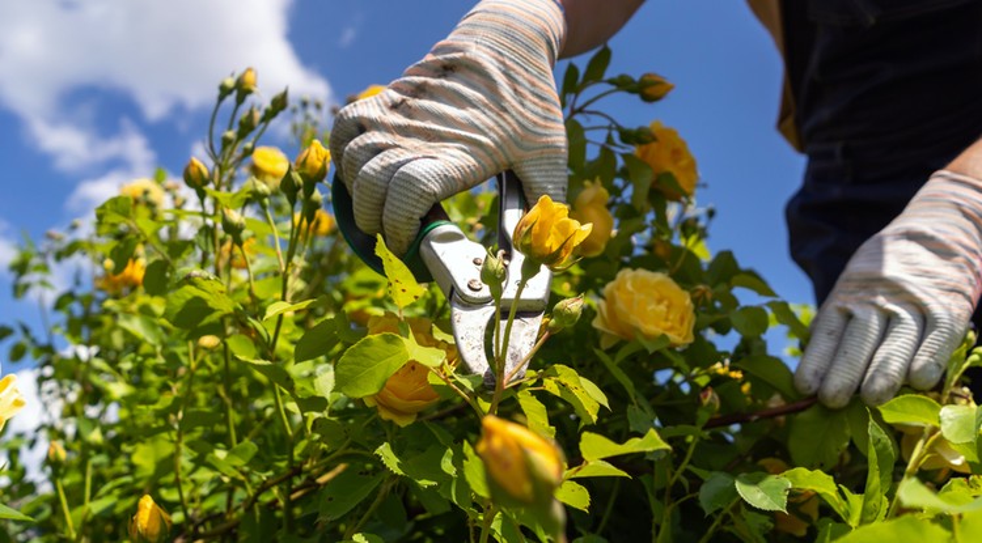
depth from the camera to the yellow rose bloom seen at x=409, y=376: 832 mm.
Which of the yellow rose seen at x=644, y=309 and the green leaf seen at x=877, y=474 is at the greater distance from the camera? The yellow rose.
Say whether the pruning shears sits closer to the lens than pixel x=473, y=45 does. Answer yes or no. Yes.
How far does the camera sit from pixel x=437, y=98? 1032 mm.
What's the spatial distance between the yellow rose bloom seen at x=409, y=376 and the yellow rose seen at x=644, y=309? 247 mm.
